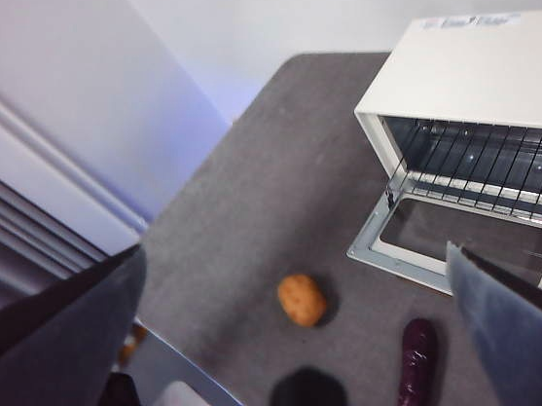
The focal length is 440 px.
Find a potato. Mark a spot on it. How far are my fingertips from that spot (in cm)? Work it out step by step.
Where the fingertips would meet: pixel (302, 255), depth ~ 13.4 cm
Potato: pixel (305, 304), depth ~ 63.6 cm
Ahead = object depth - fingertip depth = 63.6 - 13.4 = 50.2 cm
Right of the fingertips ~ 0.3 cm
Down from the fingertips ~ 16.7 cm
Distance = sqrt(ahead**2 + right**2 + down**2) = sqrt(50.2**2 + 0.3**2 + 16.7**2) = 52.9 cm
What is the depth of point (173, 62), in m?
1.588
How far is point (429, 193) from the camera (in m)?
0.691
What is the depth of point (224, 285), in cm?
79.0
